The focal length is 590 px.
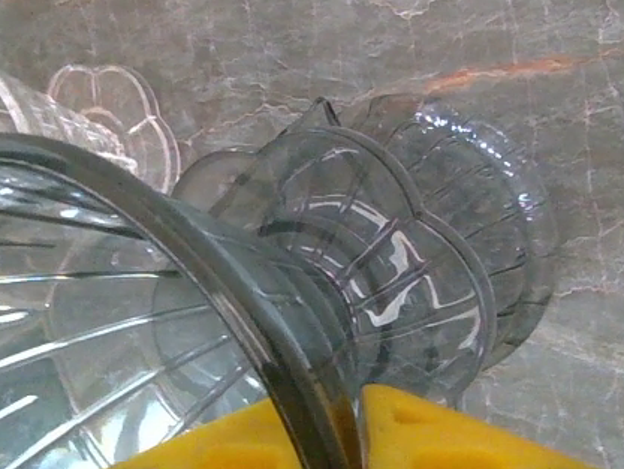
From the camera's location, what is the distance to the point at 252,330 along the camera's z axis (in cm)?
6.9

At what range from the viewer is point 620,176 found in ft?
0.641

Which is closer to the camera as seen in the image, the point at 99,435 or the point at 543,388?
the point at 99,435

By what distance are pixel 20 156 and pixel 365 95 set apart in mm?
167

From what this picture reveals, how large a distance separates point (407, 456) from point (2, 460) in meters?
0.110

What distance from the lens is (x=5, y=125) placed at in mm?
291

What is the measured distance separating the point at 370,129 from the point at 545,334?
0.348 feet

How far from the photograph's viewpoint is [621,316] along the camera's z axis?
206mm

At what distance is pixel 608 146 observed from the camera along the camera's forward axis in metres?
0.195

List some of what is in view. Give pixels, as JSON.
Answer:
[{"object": "clear ribbed dripper", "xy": [92, 318]}]

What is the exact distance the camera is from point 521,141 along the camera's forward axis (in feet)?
0.687

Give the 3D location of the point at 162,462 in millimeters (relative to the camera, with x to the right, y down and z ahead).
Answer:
(-17, 26, 70)

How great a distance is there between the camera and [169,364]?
0.488 feet

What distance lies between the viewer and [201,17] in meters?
0.268

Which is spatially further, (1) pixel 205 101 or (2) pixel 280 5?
(1) pixel 205 101

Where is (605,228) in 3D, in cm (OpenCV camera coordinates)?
(10.5, -0.2, 20.2)

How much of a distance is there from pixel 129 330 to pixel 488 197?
0.450ft

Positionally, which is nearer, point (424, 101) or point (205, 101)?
point (424, 101)
